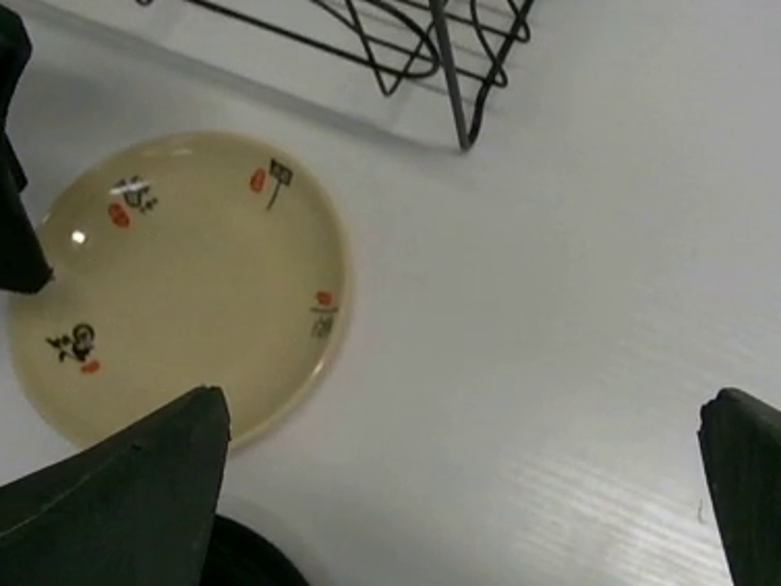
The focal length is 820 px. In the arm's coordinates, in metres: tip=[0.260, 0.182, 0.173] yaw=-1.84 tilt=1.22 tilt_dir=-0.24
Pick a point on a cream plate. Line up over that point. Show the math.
Cream plate: at (179, 284)
Where the gripper would land: (508, 507)
Error right in the picture ≈ -0.146 m
Error up in the picture ≈ 0.099 m
Picture right, in the arm's axes = (cos(yaw), sin(yaw)) = (cos(-1.84), sin(-1.84)) = (-0.266, -0.964)
Picture up, in the arm's axes = (-sin(yaw), cos(yaw)) = (0.964, -0.266)
Move = error right * picture right + error up * picture up = -0.146 * (-0.266, -0.964) + 0.099 * (0.964, -0.266) = (0.134, 0.114) m
New position = tip + move = (0.260, 0.182) + (0.134, 0.114) = (0.394, 0.296) m
Length of the move = sqrt(0.134^2 + 0.114^2) = 0.176 m
Lined up before moving (within 0.02 m)? 0.176 >= 0.02, so no
